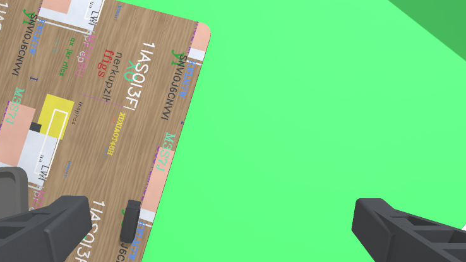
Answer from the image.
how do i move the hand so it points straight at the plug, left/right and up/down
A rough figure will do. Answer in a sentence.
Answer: Move 11 cm to the left and 11 cm down to align with the plug.
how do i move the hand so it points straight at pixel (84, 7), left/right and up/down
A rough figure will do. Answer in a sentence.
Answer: Move 18 cm to the left and 13 cm up to align with pixel (84, 7).
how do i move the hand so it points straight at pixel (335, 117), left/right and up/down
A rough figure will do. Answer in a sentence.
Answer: Move 12 cm to the right and 0 cm up to align with pixel (335, 117).
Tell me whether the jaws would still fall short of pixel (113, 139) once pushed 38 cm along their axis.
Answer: nope
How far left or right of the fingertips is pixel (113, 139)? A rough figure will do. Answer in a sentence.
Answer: I'd say 14 cm to the left.
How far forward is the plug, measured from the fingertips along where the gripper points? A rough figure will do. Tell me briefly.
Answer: Roughly 18 cm.
